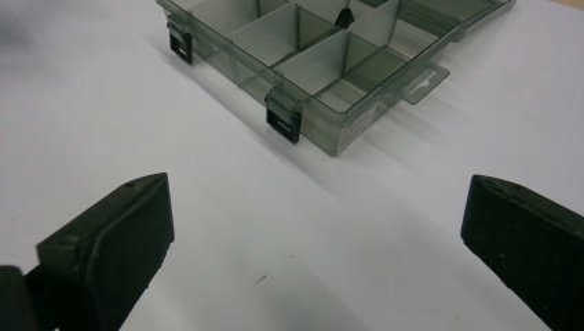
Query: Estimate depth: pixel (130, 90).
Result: 230 millimetres
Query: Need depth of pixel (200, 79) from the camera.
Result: 236 millimetres
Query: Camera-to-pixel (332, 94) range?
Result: 223 millimetres
